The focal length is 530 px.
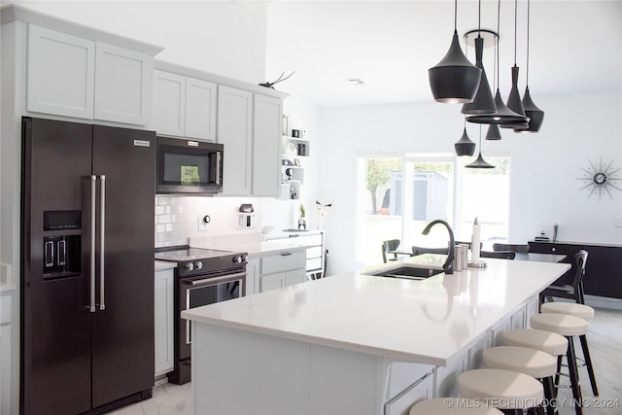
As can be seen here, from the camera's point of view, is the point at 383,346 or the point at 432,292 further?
the point at 432,292

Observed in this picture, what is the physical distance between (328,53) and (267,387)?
4774mm

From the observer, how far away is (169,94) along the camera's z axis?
3904mm

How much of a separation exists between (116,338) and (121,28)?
2175mm

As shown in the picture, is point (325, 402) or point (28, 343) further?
point (28, 343)

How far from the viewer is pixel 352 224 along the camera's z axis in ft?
28.3

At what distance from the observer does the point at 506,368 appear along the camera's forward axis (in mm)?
2375

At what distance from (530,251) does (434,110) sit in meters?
2.53

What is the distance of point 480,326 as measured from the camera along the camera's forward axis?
202 cm

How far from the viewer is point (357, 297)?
2543mm

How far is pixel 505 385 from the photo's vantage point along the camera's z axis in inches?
83.0

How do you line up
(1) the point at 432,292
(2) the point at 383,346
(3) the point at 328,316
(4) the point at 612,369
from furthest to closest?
1. (4) the point at 612,369
2. (1) the point at 432,292
3. (3) the point at 328,316
4. (2) the point at 383,346

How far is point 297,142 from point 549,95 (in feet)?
11.6

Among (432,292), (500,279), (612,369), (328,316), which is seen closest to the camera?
(328,316)

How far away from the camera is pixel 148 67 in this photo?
11.4ft

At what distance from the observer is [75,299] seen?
3.02 metres

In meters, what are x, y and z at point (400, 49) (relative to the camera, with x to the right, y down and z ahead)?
(0.97, -1.71, 5.71)

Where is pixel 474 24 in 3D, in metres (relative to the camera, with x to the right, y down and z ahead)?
(1.48, -1.65, 4.79)

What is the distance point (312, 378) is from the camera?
1.94m

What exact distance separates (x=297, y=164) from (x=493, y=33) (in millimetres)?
3770

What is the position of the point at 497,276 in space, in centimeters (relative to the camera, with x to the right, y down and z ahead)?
(117, 44, 334)

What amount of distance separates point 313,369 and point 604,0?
3937 millimetres

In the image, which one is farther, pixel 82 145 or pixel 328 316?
pixel 82 145
